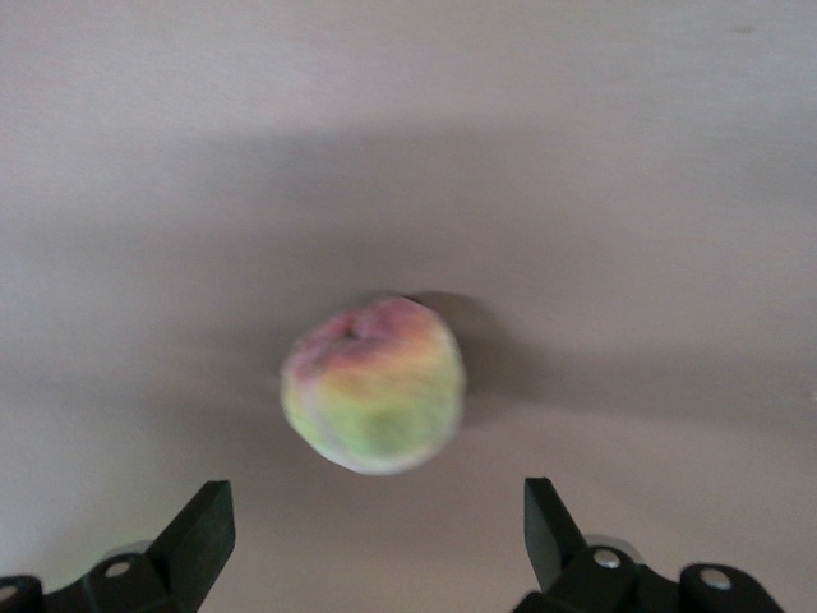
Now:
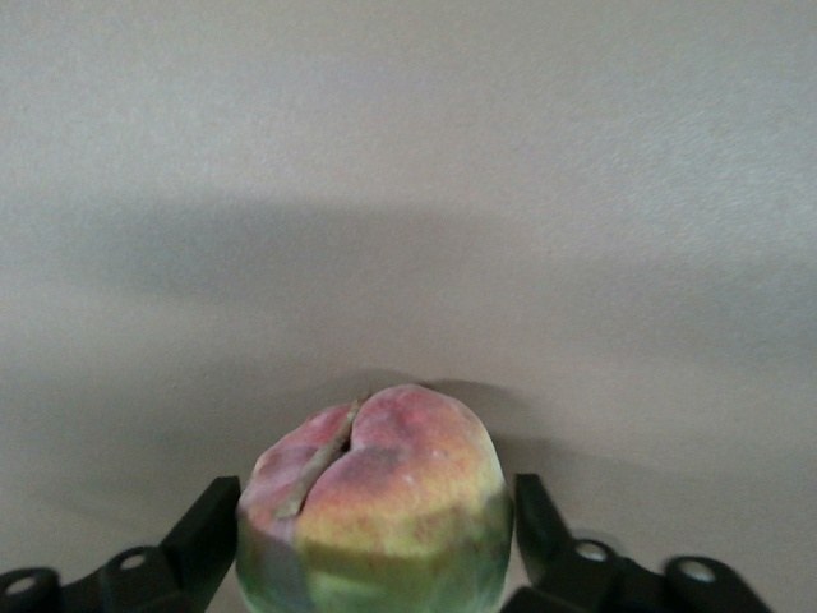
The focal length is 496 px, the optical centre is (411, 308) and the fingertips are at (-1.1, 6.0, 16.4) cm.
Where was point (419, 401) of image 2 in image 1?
[400, 309]
